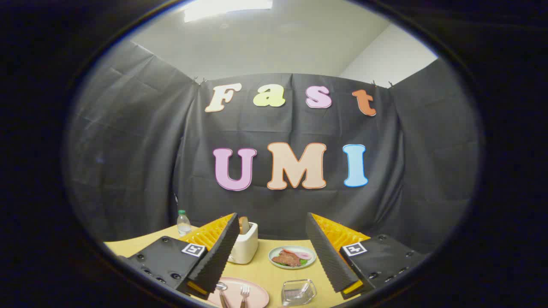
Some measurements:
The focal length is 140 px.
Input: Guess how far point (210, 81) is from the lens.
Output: 106.9 centimeters
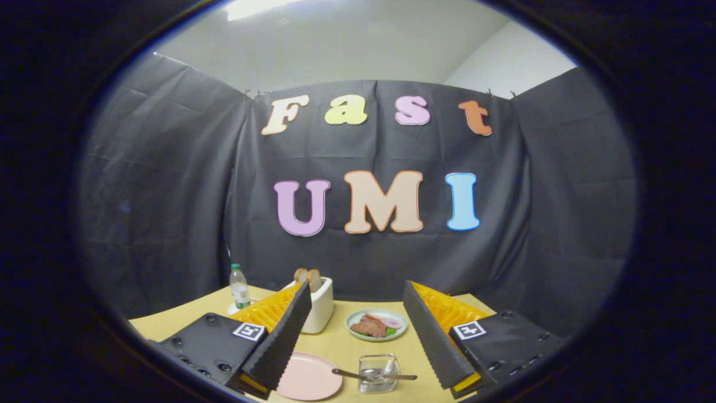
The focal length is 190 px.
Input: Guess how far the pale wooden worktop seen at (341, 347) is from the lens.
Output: 37.6 centimeters
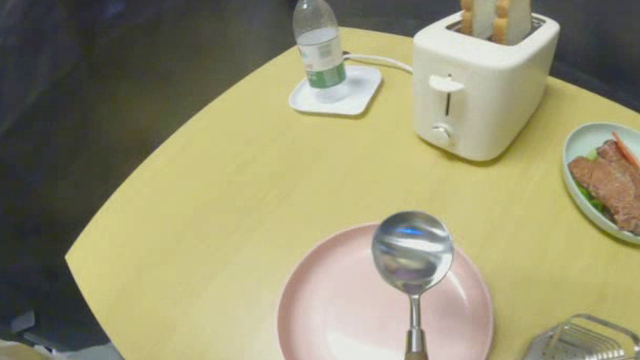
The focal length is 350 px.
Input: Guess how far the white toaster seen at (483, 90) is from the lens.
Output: 30.7 centimeters
